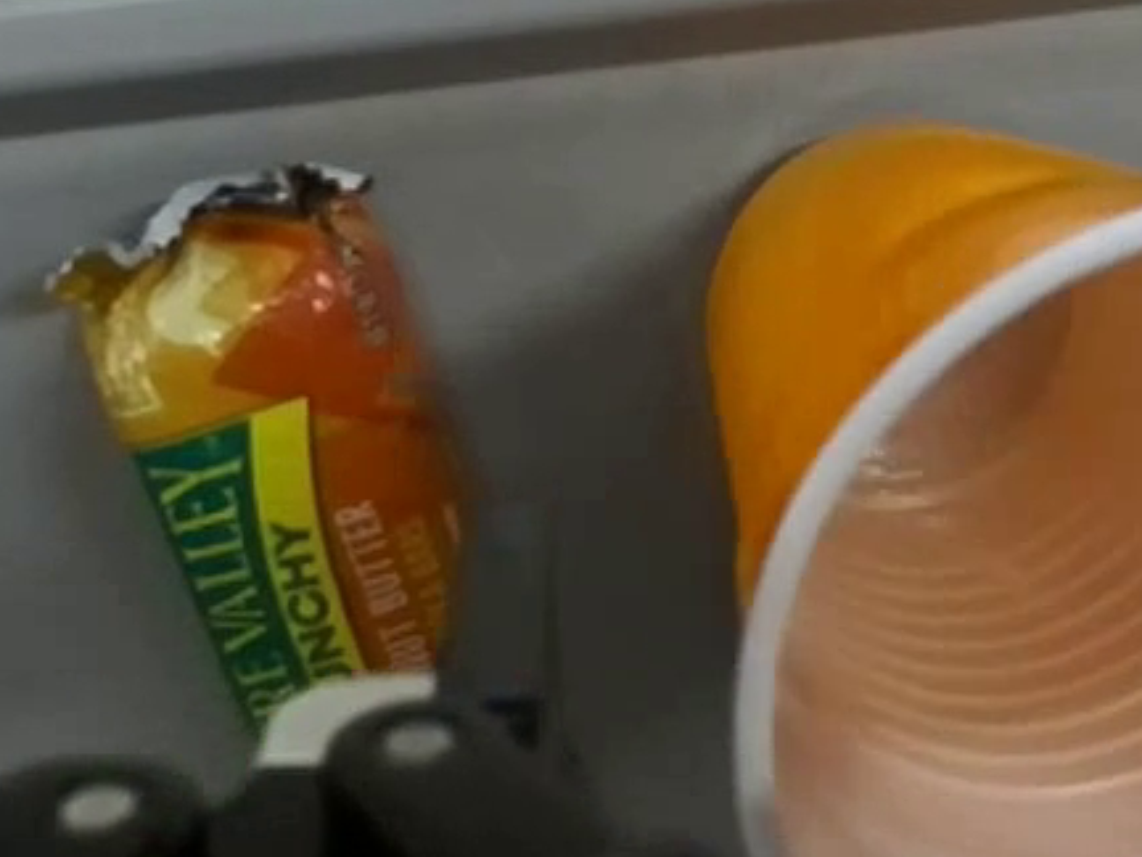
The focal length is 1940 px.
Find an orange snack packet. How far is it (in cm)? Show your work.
Location: (247, 324)
Endpoints: (146, 483), (428, 384)
Size in pixels = sqrt((428 - 146)^2 + (483 - 384)^2) = 299 px
Real size ≈ 3.9 cm
Depth = focal length * real size / size in pixels = 1940 * 3.9 / 299 = 25.3 cm
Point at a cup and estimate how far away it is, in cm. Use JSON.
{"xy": [1093, 384], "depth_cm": 26.2}
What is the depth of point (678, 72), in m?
0.267
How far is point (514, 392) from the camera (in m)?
0.279
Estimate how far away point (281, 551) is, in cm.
25.4
